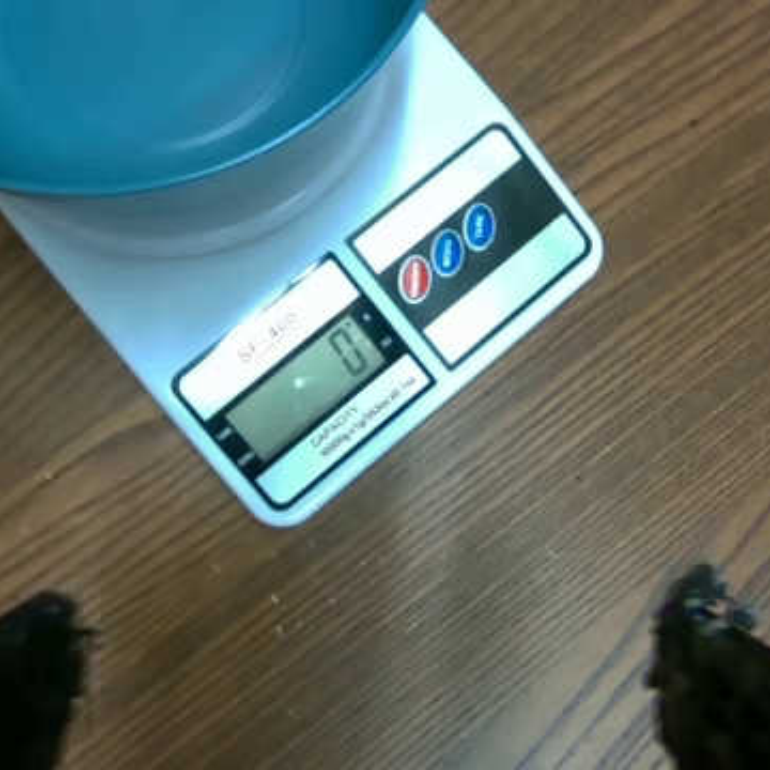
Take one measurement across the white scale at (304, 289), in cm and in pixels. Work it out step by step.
True span ≈ 15.1 cm
Opposite edges: (131, 369), (483, 80)
Span in pixels = √((483 − 131)² + (369 − 80)²) = 455 px
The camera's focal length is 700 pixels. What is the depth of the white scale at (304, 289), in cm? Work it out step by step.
Distance from the camera = focal length × true span ÷ span in pixels = 700 × 15.1 ÷ 455 = 23.2 cm
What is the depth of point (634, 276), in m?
0.256
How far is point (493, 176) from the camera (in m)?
0.234
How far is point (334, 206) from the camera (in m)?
0.227
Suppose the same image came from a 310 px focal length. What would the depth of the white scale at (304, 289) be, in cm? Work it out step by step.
Distance from the camera = focal length × true span ÷ span in pixels = 310 × 15.1 ÷ 455 = 10.3 cm
